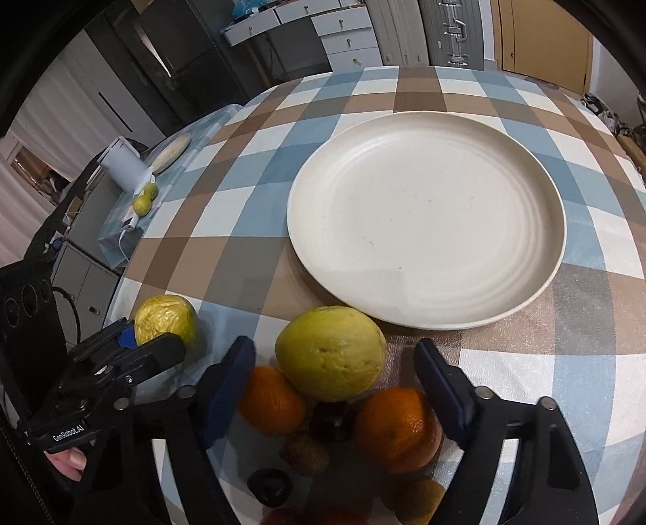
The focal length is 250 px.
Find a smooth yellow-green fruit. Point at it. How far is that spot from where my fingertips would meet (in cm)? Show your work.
Where the fingertips would meet: pixel (336, 348), depth ≈ 12.9 cm
Smooth yellow-green fruit: pixel (330, 352), depth ≈ 10.1 cm
Forward = object depth - fingertip depth = 10.1 - 12.9 = -2.8 cm
Right of the fingertips ≈ -0.3 cm
Down from the fingertips ≈ -0.6 cm
Distance = √(forward² + right² + down²) = √((-2.8)² + (-0.3)² + (-0.6)²) = 2.9 cm
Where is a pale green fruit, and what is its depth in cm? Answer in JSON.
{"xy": [142, 203], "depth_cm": 51.4}
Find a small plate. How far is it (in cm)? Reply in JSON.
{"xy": [427, 219], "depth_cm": 16.9}
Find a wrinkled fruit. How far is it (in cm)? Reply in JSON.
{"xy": [301, 451], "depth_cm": 10.7}
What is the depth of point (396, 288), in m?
0.156
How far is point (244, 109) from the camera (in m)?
0.411
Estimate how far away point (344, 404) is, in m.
0.119
